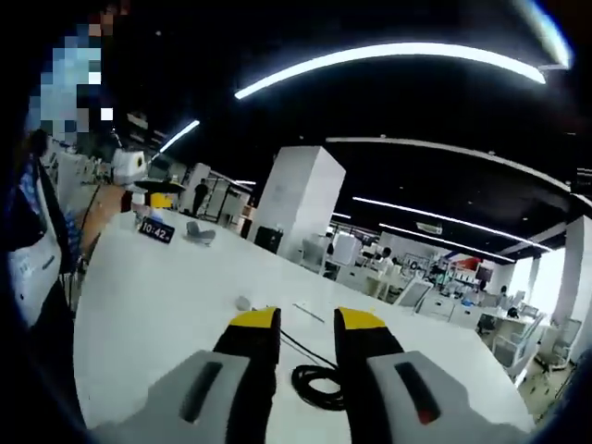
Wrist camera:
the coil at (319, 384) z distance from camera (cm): 22.5
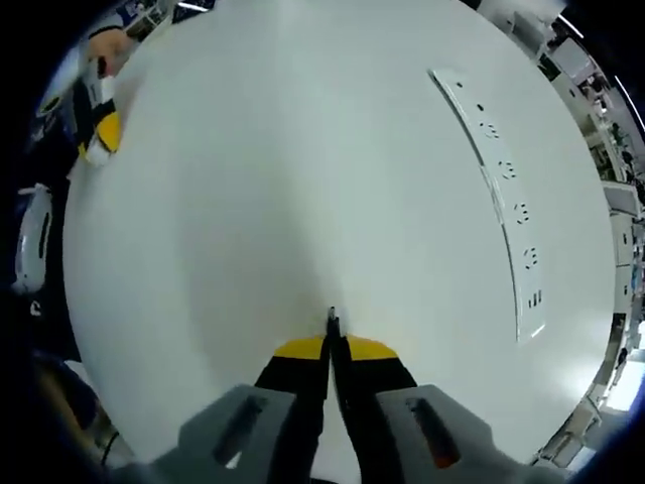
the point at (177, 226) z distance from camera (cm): 12.8
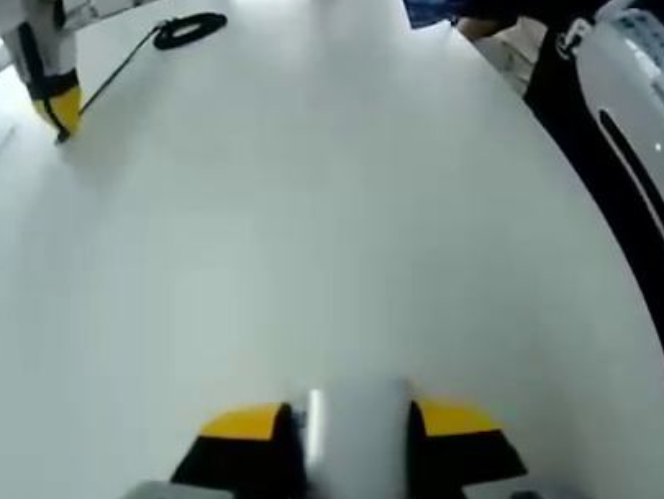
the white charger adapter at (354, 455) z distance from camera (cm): 9.2
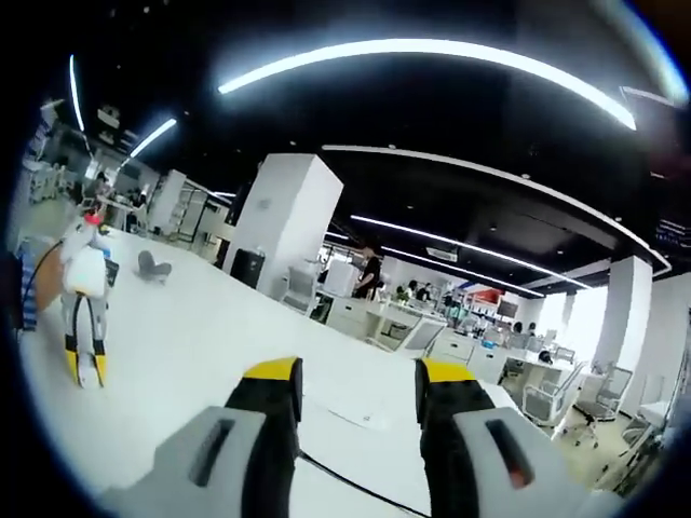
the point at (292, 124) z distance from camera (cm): 272.7
